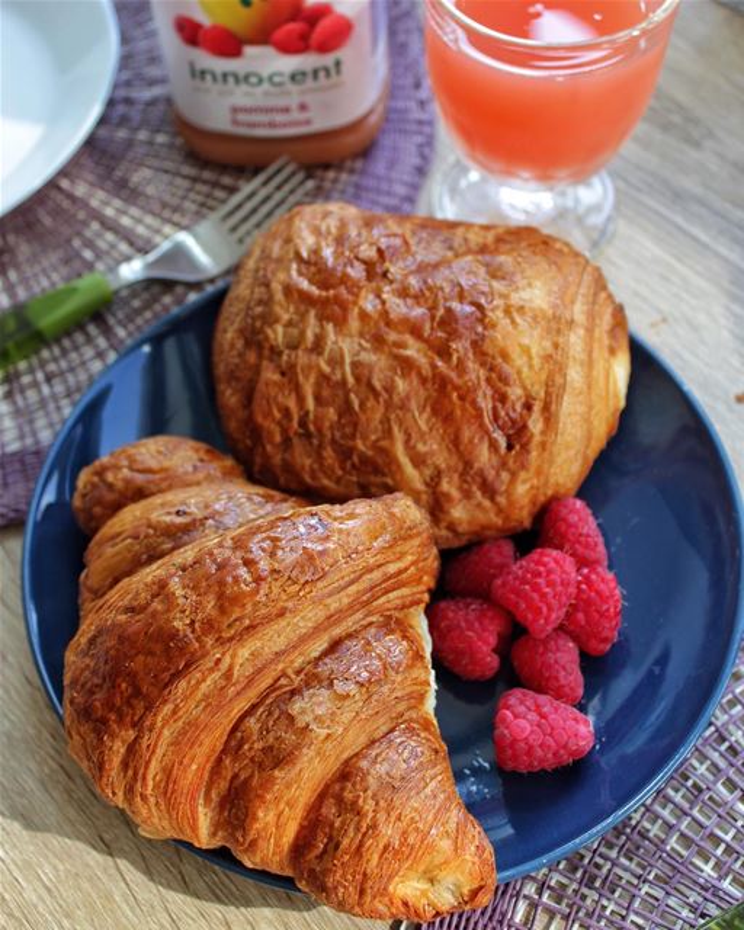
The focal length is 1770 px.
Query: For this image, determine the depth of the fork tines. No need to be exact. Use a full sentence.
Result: The photo places the fork tines at a depth of 60 cm.
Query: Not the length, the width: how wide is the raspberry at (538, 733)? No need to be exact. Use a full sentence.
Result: The width of the raspberry at (538, 733) is 2 cm.
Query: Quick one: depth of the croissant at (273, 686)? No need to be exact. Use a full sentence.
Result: The range from the camera to the croissant at (273, 686) is 42 cm.
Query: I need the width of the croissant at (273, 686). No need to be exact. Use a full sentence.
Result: The croissant at (273, 686) measures 10 cm across.
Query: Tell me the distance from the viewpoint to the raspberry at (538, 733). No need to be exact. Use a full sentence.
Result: The raspberry at (538, 733) appears at a camera distance of 45 cm.
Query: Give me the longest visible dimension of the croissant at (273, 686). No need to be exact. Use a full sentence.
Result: A ruler laid along the croissant at (273, 686) would read about 14 cm.
